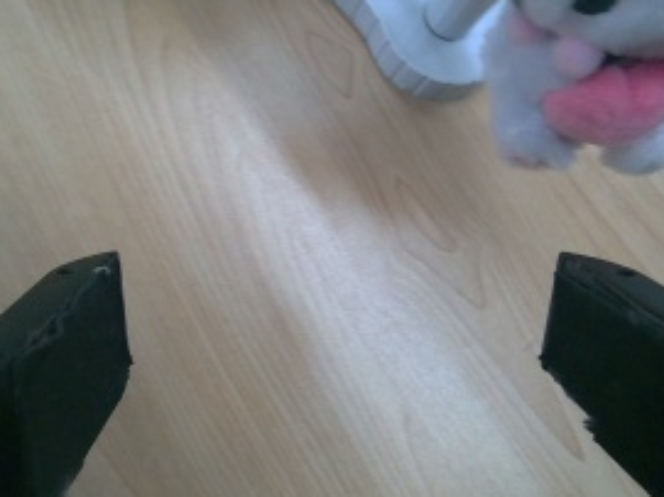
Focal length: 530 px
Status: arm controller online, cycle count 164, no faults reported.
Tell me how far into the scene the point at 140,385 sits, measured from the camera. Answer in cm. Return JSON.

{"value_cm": 18.6}

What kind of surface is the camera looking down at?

It is a light brown surface with a wood-grain pattern.

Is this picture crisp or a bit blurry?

It is a bit blurry, with soft detail throughout.

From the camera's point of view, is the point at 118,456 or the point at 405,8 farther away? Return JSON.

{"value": "point at 405,8"}

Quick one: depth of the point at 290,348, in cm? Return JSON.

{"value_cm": 19.9}

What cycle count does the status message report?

164 cycles

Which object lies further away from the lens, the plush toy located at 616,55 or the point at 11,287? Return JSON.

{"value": "point at 11,287"}

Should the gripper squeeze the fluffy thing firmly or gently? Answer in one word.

Gently

